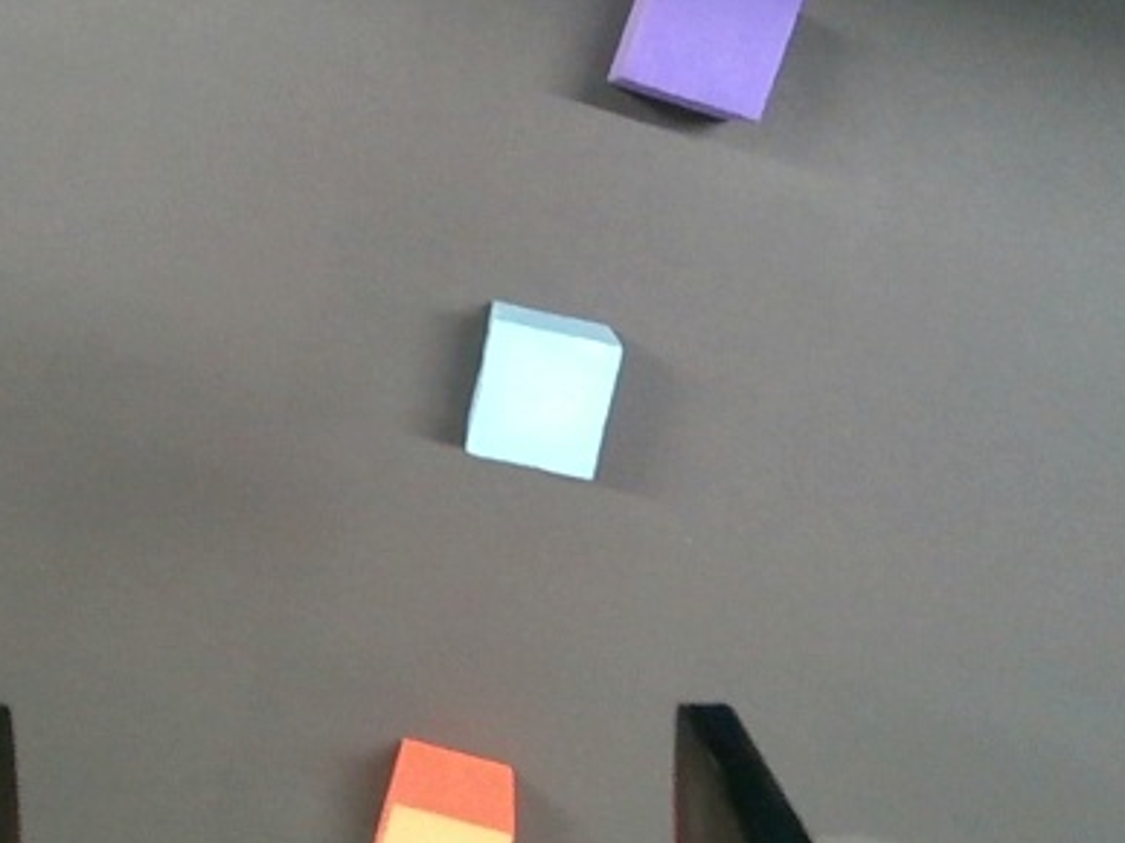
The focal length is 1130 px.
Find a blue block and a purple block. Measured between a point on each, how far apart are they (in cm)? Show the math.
Blue block: at (547, 364), depth ≈ 49.9 cm
Purple block: at (710, 30), depth ≈ 46.7 cm
Offset in the image plane ≈ 15.4 cm
Depth offset = 49.9 - 46.7 = 3.2 cm
Total distance = √(offset in the image plane² + depth offset²) = √(15.4² + 3.2²) = 15.7 cm
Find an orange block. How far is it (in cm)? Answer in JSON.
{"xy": [443, 829], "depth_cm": 54.7}
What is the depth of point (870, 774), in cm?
58.2
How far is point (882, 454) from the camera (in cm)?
55.3
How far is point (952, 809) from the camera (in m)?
0.582
